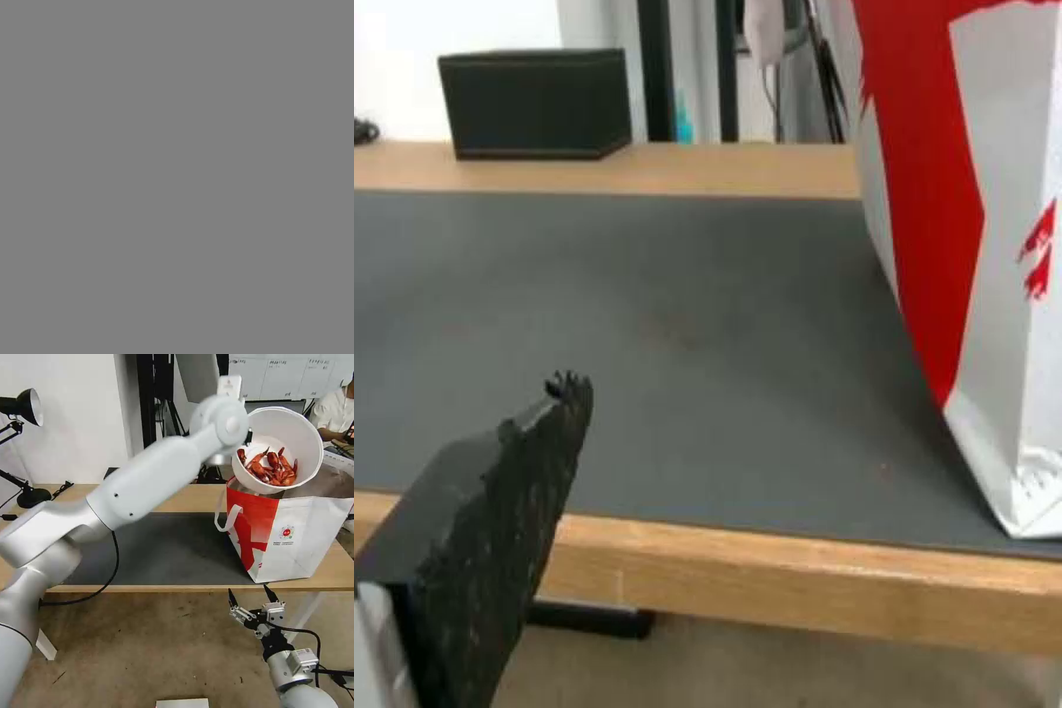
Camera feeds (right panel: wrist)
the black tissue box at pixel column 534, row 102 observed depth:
71.4 centimeters
